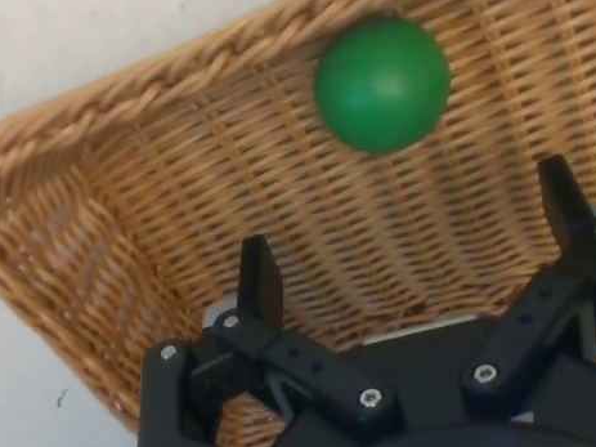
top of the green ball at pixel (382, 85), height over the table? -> 5.2 cm.
